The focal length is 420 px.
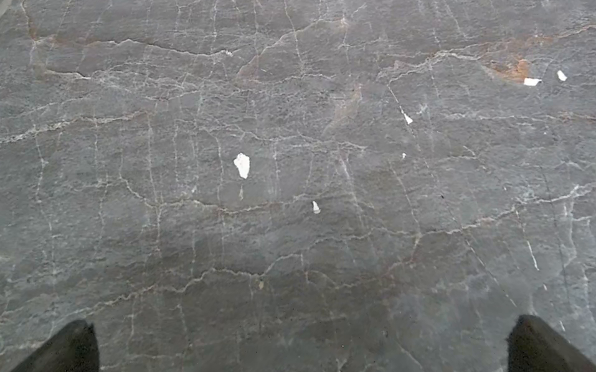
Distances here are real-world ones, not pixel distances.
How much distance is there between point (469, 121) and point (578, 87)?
0.172ft

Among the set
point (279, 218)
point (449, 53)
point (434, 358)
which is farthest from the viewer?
point (449, 53)

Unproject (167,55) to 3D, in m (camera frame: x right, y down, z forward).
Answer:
(-0.062, -0.059, 0.192)

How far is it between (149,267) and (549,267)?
139 mm

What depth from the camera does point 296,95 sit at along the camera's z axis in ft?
0.590

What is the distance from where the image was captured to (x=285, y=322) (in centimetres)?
14.5

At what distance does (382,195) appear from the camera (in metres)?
0.160

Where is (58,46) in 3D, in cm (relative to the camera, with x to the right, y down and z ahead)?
(-11.8, -6.5, 19.9)

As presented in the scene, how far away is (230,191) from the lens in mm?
164

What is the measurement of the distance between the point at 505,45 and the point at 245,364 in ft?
0.541

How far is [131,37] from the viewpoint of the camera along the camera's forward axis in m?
0.199

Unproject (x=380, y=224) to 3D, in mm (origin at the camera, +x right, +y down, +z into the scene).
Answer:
(30, 12, 156)

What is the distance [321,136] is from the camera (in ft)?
0.563

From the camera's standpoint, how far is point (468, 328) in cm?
14.2

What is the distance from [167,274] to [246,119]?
0.064 meters

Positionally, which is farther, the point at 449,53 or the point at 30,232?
the point at 449,53

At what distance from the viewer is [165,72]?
188 mm

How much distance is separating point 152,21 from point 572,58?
0.659 ft

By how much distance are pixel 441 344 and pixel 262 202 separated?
0.075m

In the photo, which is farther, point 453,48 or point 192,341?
point 453,48

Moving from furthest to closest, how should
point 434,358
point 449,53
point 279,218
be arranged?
point 449,53, point 279,218, point 434,358

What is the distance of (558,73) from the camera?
0.178 metres

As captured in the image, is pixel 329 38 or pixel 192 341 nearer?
pixel 192 341
